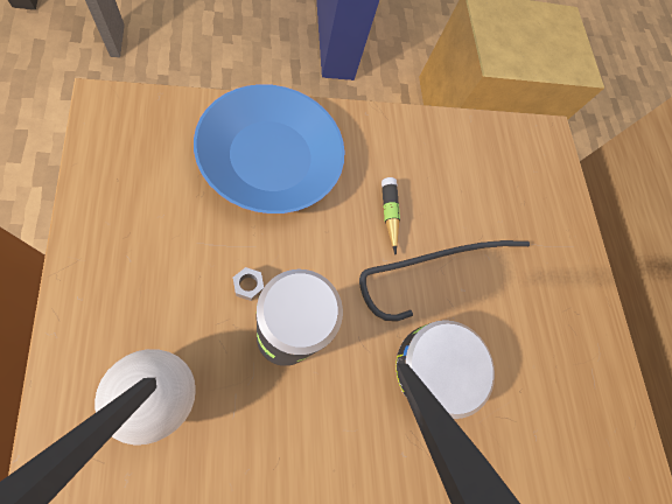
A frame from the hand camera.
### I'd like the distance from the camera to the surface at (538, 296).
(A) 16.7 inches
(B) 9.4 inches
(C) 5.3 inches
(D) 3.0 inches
(A) 16.7 inches

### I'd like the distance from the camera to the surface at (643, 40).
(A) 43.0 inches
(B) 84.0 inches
(B) 84.0 inches

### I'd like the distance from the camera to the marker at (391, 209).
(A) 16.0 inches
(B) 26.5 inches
(A) 16.0 inches

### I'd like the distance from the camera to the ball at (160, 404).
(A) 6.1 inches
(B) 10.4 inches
(B) 10.4 inches

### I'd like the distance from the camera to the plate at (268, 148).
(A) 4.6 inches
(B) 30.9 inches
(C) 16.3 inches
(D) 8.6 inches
(C) 16.3 inches

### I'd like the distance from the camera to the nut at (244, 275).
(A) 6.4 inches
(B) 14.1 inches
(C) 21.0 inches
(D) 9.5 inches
(B) 14.1 inches

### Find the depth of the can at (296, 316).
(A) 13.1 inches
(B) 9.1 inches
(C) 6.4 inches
(B) 9.1 inches

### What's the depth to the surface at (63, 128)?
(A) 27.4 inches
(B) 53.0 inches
(B) 53.0 inches

